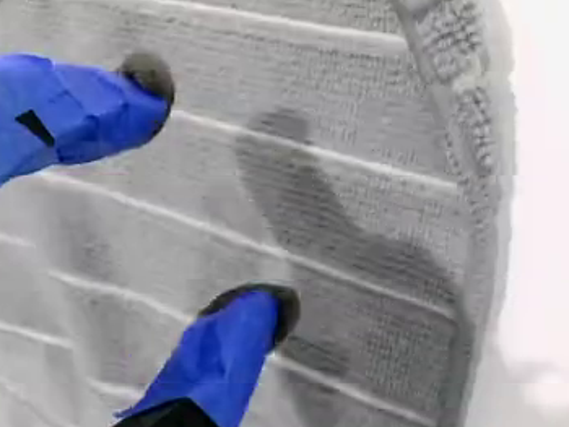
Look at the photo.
Please report the distance between the lens and pixel 260,73.
=> 6 inches
How much distance separates the camera from pixel 65,293?
=> 8 inches
What's the spatial distance between pixel 524,18 and pixel 65,293?
=> 5 inches
